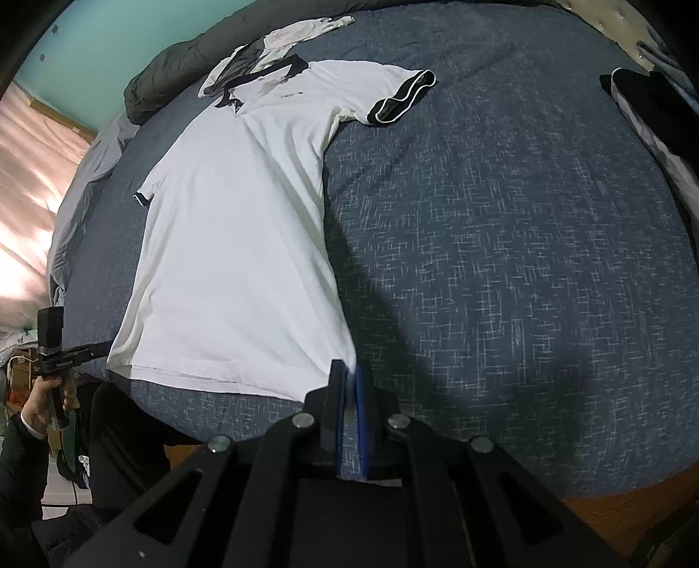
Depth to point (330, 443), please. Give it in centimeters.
7.3 centimeters.

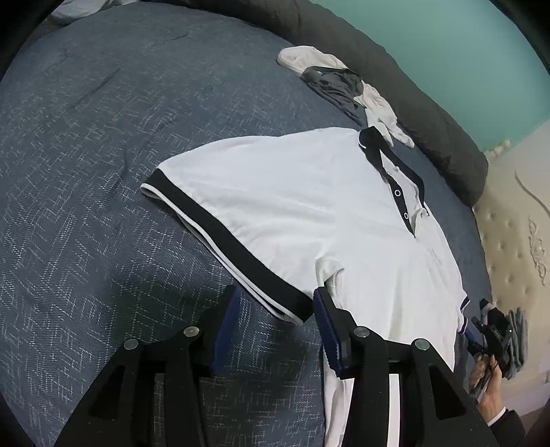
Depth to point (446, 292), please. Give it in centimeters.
32.1 centimeters.

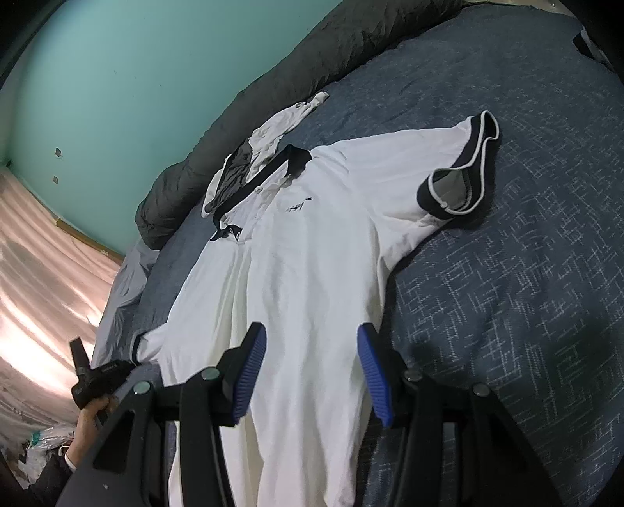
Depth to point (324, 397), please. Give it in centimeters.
15.1 centimeters.

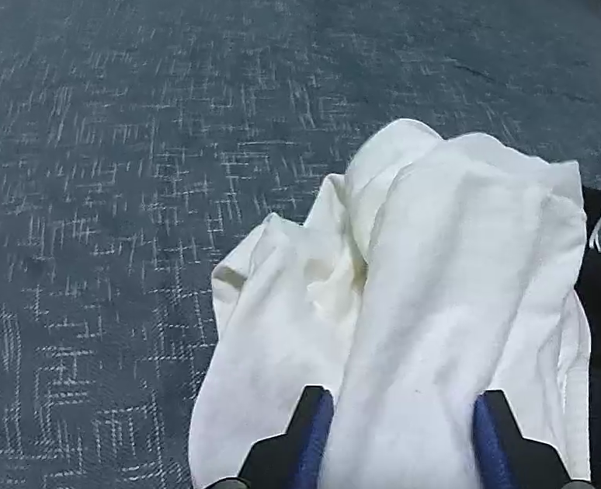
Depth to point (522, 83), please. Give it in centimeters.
37.7 centimeters.

